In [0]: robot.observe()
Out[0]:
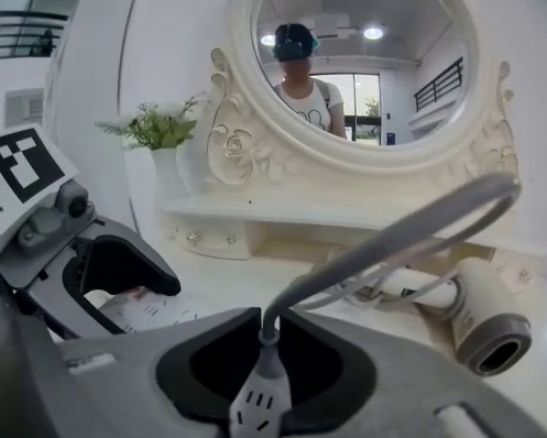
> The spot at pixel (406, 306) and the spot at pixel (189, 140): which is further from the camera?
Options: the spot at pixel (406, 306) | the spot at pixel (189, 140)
the spot at pixel (189, 140)
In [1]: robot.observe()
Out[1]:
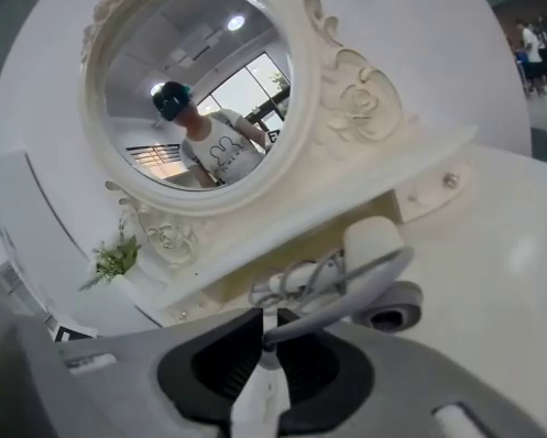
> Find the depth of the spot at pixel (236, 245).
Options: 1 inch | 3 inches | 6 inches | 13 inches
13 inches
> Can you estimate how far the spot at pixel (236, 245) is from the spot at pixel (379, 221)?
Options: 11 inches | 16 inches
11 inches
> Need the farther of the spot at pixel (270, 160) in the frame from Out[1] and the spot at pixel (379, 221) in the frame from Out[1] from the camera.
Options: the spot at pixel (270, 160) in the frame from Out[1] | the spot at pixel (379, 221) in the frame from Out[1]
the spot at pixel (270, 160) in the frame from Out[1]
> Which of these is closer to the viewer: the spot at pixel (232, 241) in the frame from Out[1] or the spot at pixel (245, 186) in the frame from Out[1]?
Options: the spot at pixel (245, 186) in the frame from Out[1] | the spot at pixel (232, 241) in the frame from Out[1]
the spot at pixel (245, 186) in the frame from Out[1]
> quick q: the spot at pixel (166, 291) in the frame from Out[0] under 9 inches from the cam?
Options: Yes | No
Yes
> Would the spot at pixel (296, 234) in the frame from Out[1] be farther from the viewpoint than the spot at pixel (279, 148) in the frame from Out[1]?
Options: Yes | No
No
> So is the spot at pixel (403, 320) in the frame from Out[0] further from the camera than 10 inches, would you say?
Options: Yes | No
No
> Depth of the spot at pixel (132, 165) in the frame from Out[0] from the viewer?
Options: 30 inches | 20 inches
20 inches
